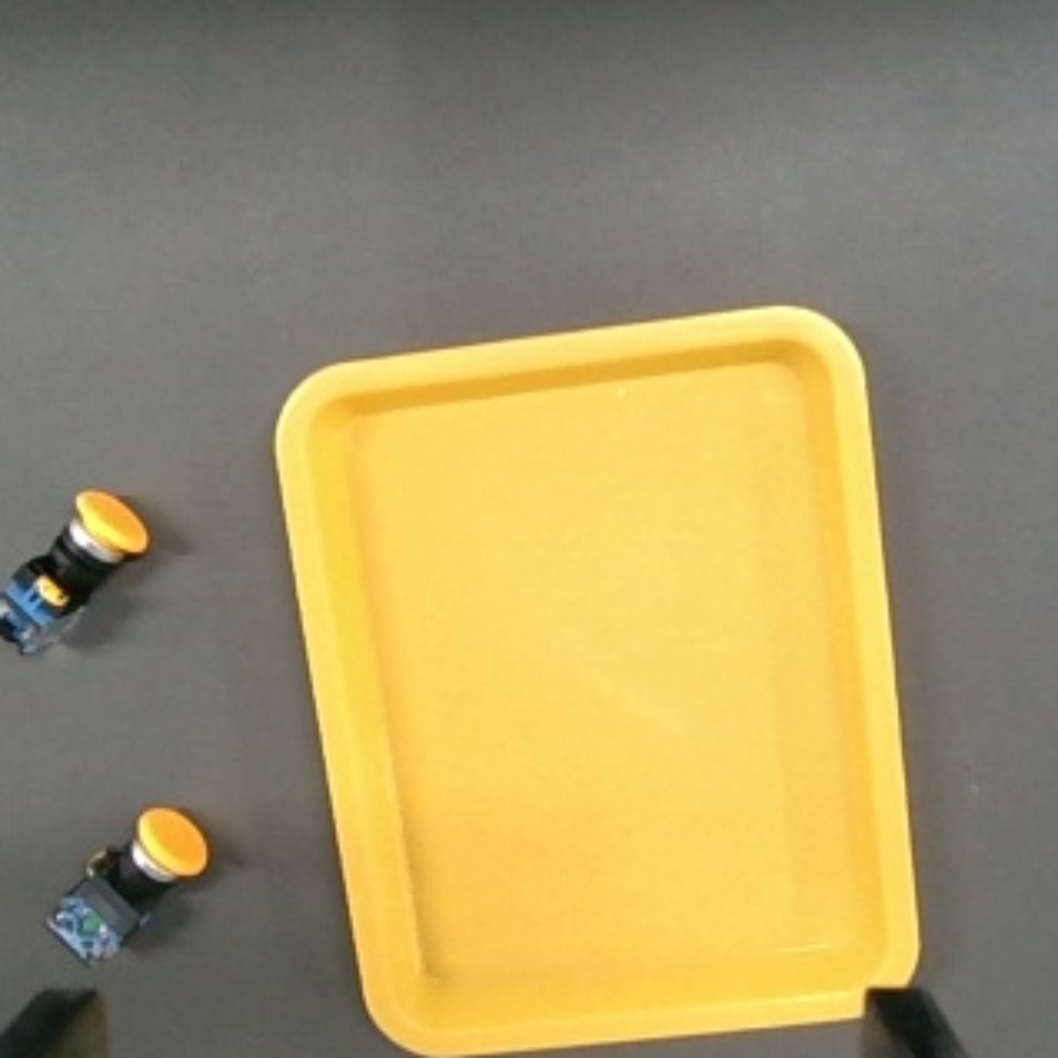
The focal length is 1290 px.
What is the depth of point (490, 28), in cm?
58.1
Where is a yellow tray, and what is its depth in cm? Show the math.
Pixel: (590, 550)
Endpoints: (560, 336), (647, 1036)
Span in the image = √((647 − 560)² + (1036 − 336)²) = 705 px
True span ≈ 33.0 cm
Distance from the camera = focal length × true span / span in the image = 1290 × 33.0 / 705 = 60.4 cm
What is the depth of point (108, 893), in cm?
62.8
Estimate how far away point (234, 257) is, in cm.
60.3
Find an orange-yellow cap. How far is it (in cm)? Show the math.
Pixel: (171, 833)
Endpoints: (144, 813), (201, 869)
Span in the image = √((201 − 144)² + (869 − 813)²) = 80 px
True span ≈ 3.9 cm
Distance from the camera = focal length × true span / span in the image = 1290 × 3.9 / 80 = 62.9 cm
